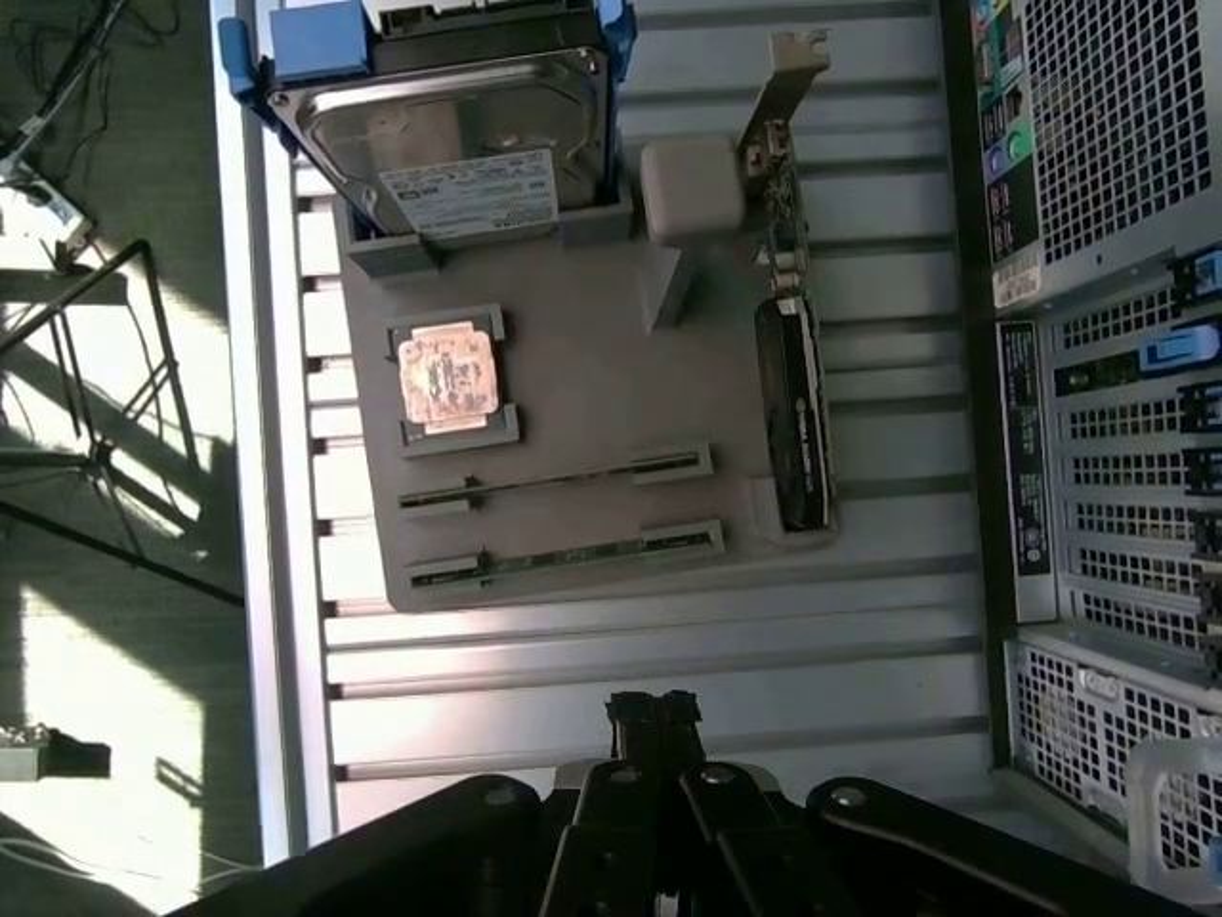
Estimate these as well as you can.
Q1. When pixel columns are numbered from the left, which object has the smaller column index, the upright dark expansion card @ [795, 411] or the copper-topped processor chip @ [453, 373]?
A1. the copper-topped processor chip

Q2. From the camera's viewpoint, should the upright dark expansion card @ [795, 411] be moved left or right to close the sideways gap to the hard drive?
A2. left

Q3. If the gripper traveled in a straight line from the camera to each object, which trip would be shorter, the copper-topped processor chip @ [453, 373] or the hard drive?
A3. the hard drive

